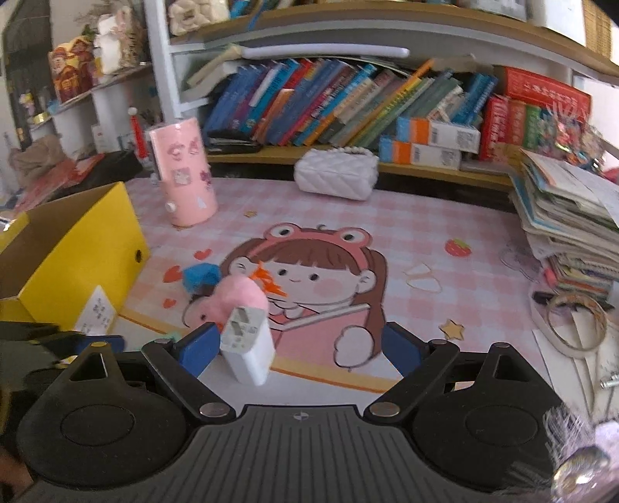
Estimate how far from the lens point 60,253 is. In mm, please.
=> 197
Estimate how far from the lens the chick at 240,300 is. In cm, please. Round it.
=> 23
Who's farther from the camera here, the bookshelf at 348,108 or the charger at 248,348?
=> bookshelf
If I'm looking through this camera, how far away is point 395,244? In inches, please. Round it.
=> 14
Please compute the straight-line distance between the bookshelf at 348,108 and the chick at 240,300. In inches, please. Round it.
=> 17
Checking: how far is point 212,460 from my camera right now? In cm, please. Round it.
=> 4
